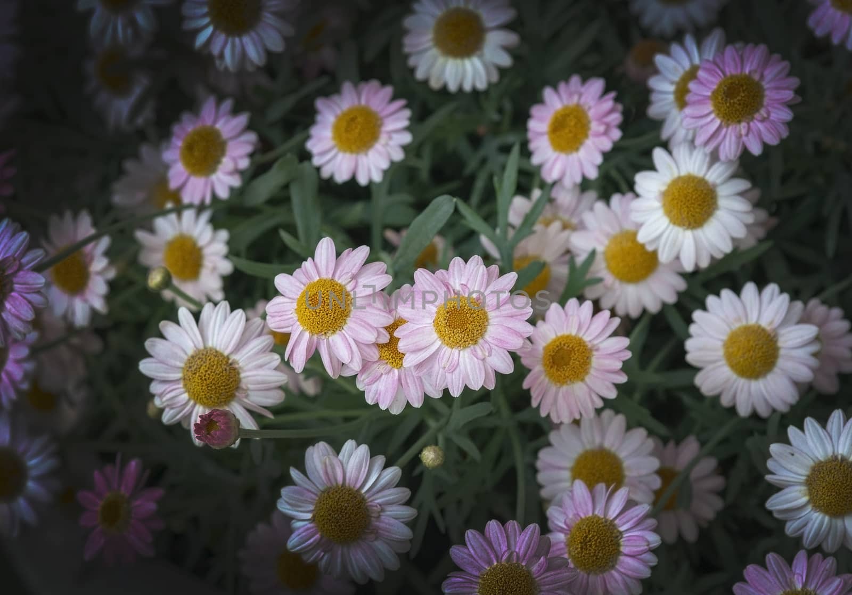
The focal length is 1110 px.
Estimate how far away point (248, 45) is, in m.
0.354
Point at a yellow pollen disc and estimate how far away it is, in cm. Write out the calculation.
Position in the image: (737, 99)
Edges: (713, 113), (761, 84)
Size in the image = sqrt((761 - 713)**2 + (113 - 84)**2) = 56 px
Physical size ~ 1.6 cm
Depth = focal length * physical size / size in the image = 1110 * 1.6 / 56 = 31.7 cm
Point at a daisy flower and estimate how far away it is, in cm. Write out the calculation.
Position in the image: (214, 366)
Edges: (139, 363), (284, 373)
Size in the image = sqrt((284 - 139)**2 + (373 - 363)**2) = 145 px
Physical size ~ 4.0 cm
Depth = focal length * physical size / size in the image = 1110 * 4.0 / 145 = 30.6 cm
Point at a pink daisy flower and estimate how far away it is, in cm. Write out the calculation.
Position in the image: (464, 324)
Edges: (416, 372), (515, 272)
Size in the image = sqrt((515 - 416)**2 + (372 - 272)**2) = 141 px
Physical size ~ 3.6 cm
Depth = focal length * physical size / size in the image = 1110 * 3.6 / 141 = 28.3 cm
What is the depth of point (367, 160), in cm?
35.2
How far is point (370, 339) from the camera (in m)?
0.285
